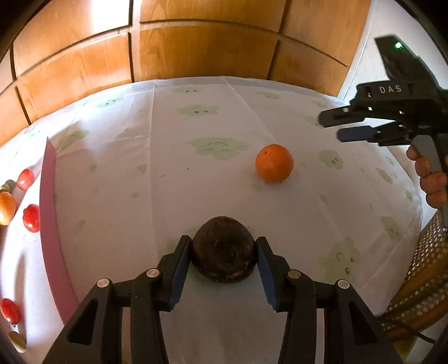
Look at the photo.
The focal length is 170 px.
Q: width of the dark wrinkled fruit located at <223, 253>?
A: 44 millimetres
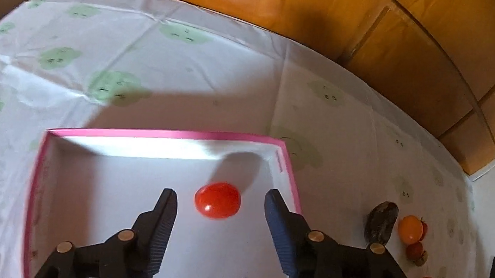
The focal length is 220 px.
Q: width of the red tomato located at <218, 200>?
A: 31 millimetres
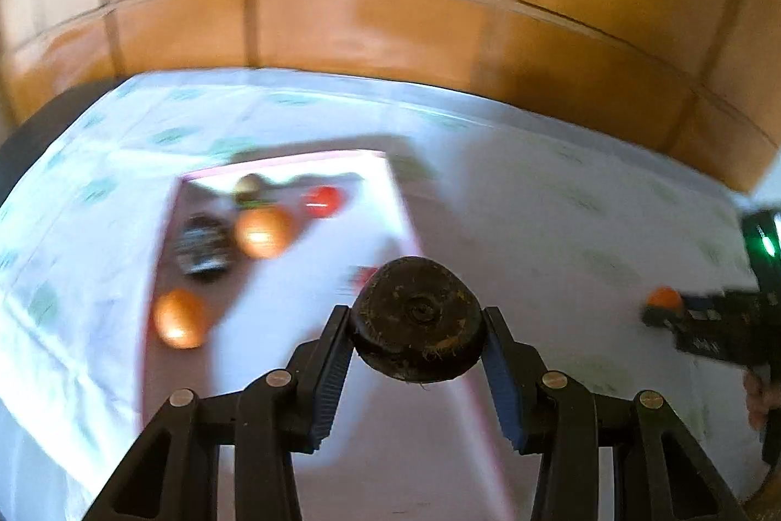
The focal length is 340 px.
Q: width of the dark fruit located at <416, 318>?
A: 45 millimetres
